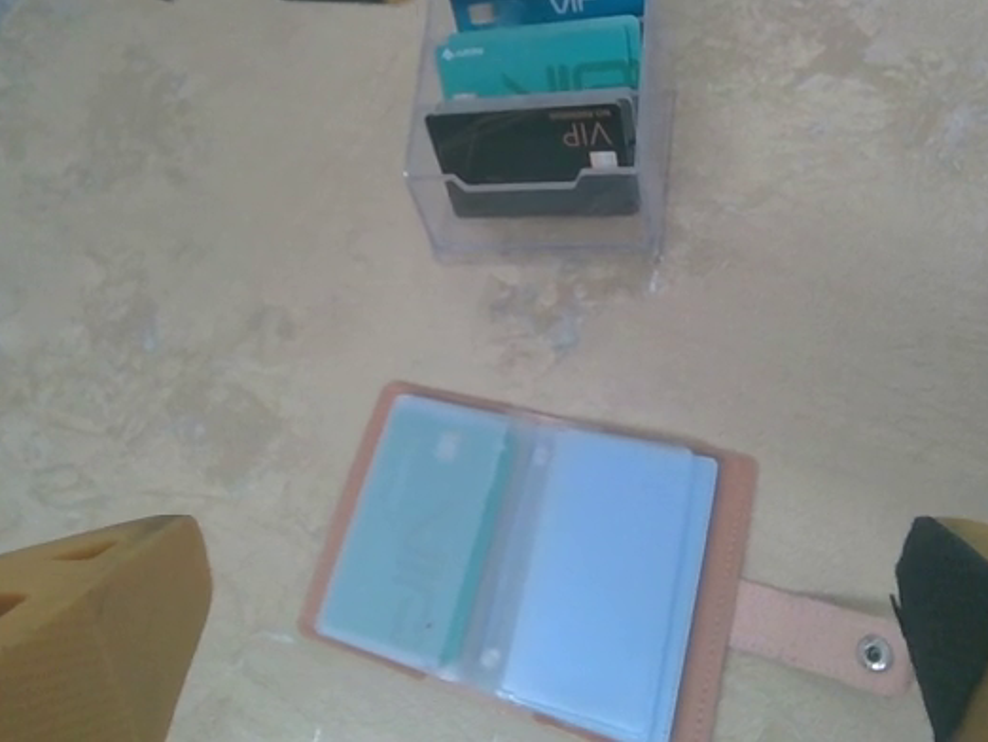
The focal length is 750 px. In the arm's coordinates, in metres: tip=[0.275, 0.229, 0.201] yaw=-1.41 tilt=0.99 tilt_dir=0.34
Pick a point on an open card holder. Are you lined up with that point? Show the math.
Open card holder: pixel (733, 553)
Spot straight below the gripper: (703, 634)
Offset right in the picture: about 0.012 m
Offset up in the picture: about 0.026 m
Picture right, in the arm's axes = (cos(yaw), sin(yaw)) = (cos(-1.41), sin(-1.41)) = (0.160, -0.987)
Picture up, in the arm's axes = (-sin(yaw), cos(yaw)) = (0.987, 0.160)
Move = offset right * picture right + offset up * picture up = 0.012 * (0.160, -0.987) + 0.026 * (0.987, 0.160) = (0.028, -0.008) m
Goal = tip + move = (0.275, 0.229) + (0.028, -0.008) = (0.303, 0.221) m
Distance to move = sqrt(0.028^2 + (-0.008)^2) = 0.029 m
Lined up (within 0.02 m)? 0.029 >= 0.02, so no
